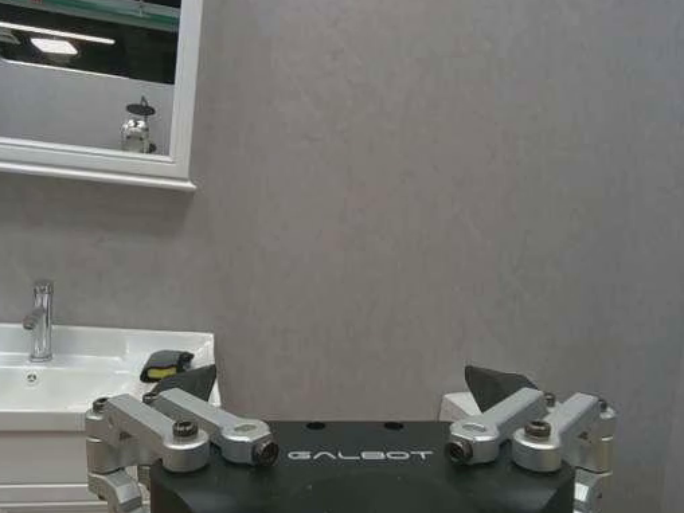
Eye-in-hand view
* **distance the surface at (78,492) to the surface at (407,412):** 0.94 m.
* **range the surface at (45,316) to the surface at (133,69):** 0.60 m.
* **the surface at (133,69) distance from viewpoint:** 1.16 m.
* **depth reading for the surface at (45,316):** 1.16 m.
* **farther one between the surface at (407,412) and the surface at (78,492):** The surface at (407,412).
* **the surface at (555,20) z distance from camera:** 1.49 m.
